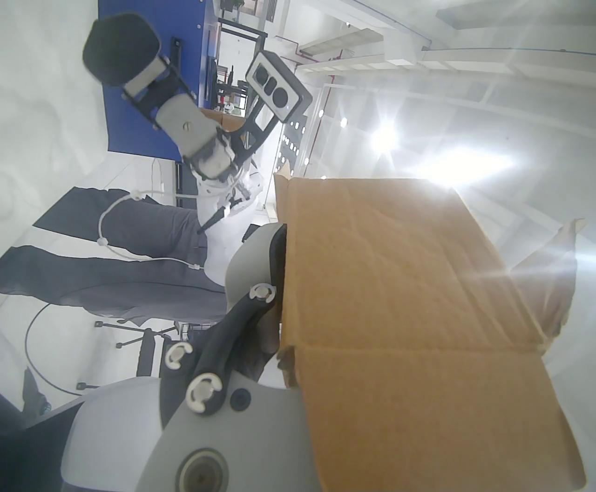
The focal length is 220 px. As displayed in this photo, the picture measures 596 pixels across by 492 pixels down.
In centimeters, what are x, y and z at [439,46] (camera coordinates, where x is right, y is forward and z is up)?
(306.7, 417.9, 406.7)

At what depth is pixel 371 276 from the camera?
7.6cm

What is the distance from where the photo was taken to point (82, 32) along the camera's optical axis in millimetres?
310

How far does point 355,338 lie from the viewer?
6.2 centimetres

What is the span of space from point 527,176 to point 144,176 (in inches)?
218.75

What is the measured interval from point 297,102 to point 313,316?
219 mm

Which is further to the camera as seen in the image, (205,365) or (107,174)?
(107,174)

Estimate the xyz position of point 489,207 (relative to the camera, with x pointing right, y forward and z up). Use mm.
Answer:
(3553, 3784, 682)

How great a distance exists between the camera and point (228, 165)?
267 millimetres

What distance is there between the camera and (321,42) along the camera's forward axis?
5.684 metres

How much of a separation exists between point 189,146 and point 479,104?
557.6 cm

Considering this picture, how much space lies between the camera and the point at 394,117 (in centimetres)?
509.9

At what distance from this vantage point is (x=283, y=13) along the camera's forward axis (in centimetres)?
517.6

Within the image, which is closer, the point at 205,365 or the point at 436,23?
the point at 205,365

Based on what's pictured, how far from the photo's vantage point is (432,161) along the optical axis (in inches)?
176.16

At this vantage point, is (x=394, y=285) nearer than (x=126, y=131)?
Yes

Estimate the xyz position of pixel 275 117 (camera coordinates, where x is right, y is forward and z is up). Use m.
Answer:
(-0.016, 0.249, 0.145)

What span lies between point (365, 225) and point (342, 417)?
65mm

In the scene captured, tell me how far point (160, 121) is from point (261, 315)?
21.6 centimetres

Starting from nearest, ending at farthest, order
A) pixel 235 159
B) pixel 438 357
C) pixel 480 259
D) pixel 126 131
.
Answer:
pixel 438 357 → pixel 480 259 → pixel 235 159 → pixel 126 131

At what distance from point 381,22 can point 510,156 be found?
11.680ft

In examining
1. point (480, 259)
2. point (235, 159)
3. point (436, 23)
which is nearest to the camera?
point (480, 259)

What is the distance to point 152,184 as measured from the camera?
9.155 feet
